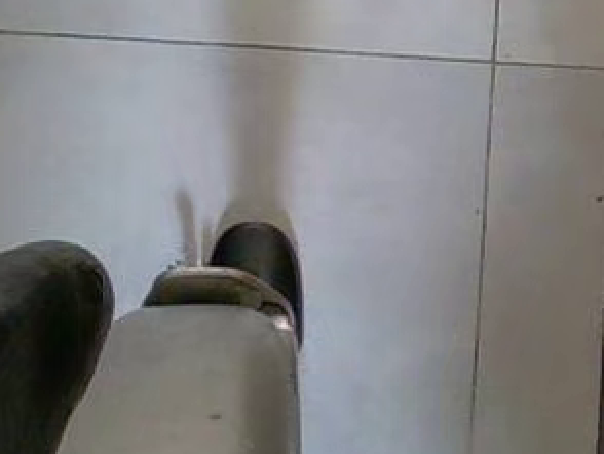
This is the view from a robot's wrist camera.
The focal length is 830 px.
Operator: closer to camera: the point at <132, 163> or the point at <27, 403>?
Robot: The point at <27, 403>.
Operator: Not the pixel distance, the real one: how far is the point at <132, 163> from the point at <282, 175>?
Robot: 11.8 cm.
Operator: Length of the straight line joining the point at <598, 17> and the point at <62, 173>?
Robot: 44.2 cm.
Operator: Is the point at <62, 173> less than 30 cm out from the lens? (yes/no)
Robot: No.
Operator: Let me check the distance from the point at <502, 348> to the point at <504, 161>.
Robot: 14.9 cm.
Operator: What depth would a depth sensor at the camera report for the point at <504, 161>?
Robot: 65.7 cm.
